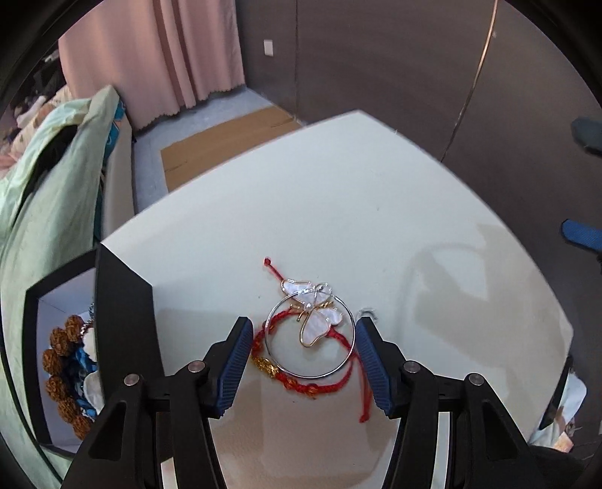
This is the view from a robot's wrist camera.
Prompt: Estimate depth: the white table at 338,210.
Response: 163 millimeters

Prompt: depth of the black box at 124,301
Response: 97 millimeters

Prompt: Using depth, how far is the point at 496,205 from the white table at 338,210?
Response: 494 millimeters

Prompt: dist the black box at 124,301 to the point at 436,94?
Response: 647 millimeters

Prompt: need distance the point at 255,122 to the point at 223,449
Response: 1206 millimeters

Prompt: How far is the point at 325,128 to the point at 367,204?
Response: 110 millimeters

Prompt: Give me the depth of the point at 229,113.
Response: 1050 millimeters

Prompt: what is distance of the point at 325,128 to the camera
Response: 212 millimeters

